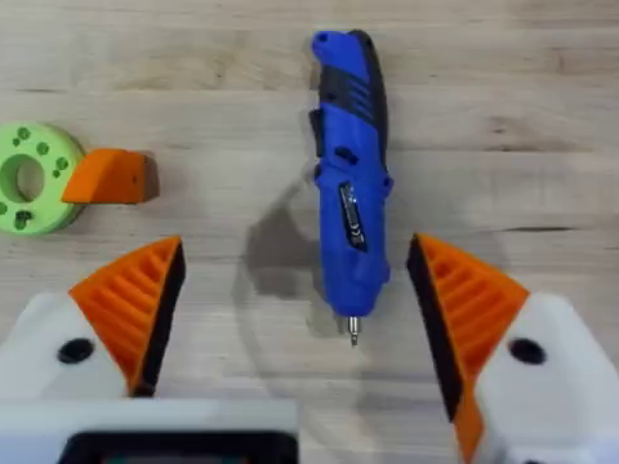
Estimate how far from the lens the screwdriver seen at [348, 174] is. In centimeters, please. 32.3 cm.
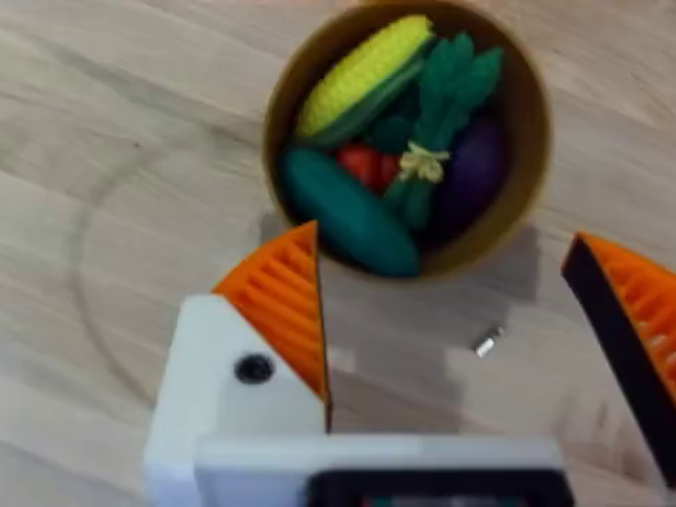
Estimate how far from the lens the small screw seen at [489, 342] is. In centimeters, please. 35.1 cm.
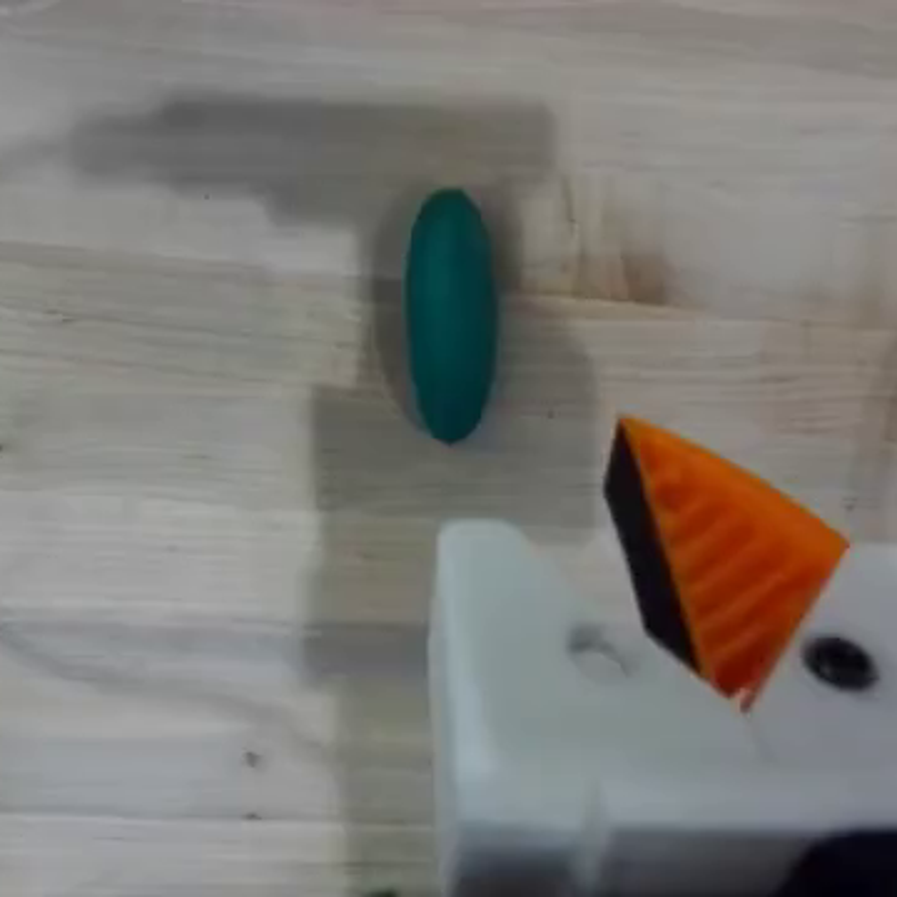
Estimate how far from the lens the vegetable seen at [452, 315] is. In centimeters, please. 31.6 cm.
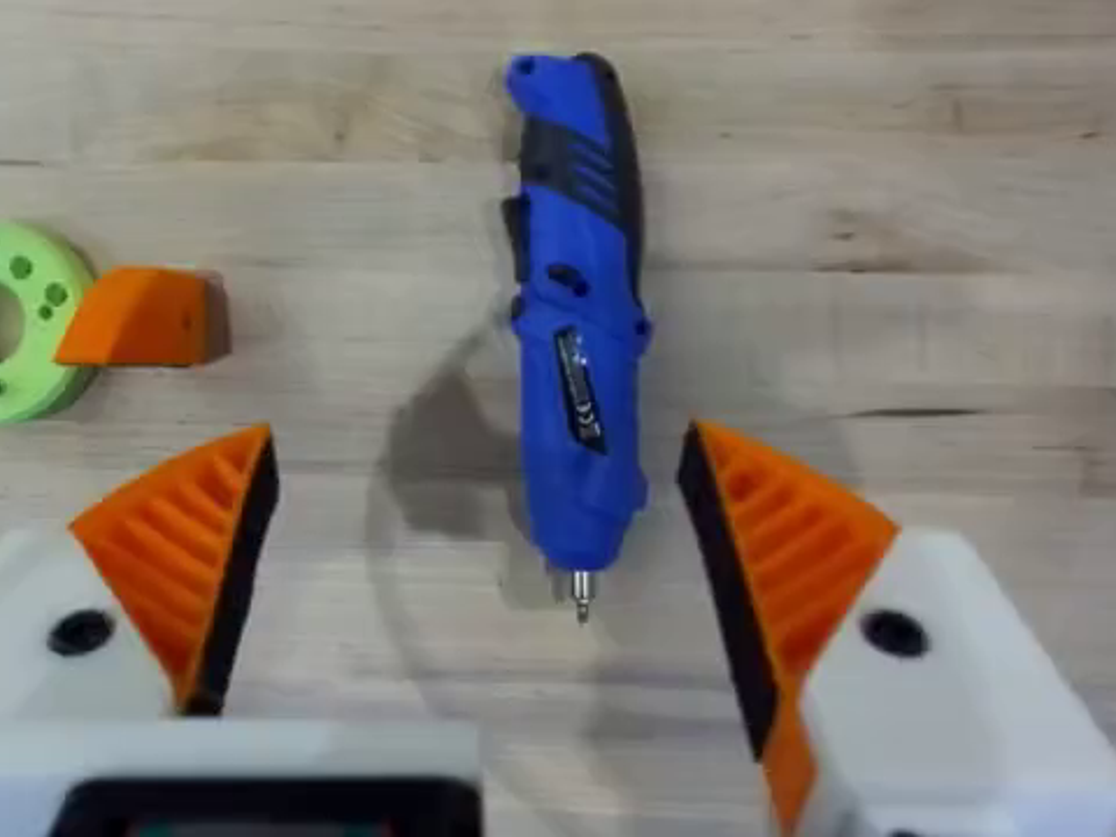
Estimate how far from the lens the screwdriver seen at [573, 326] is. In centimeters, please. 32.3 cm.
